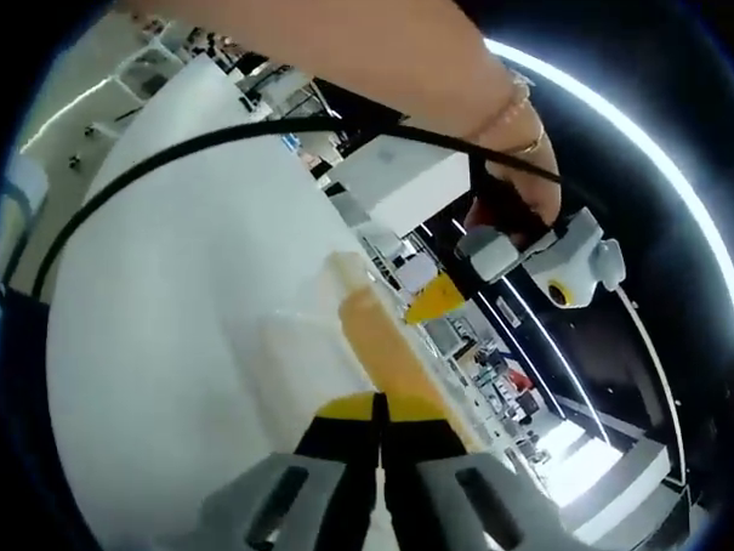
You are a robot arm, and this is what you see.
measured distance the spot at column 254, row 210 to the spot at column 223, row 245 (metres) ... 0.14
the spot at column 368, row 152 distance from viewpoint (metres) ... 3.40
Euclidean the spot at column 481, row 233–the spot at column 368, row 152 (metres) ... 3.67
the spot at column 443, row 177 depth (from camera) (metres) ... 3.23
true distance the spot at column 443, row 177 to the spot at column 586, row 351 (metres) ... 3.63
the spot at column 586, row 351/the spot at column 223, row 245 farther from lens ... spot at column 586, row 351
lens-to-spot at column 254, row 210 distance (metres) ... 0.32
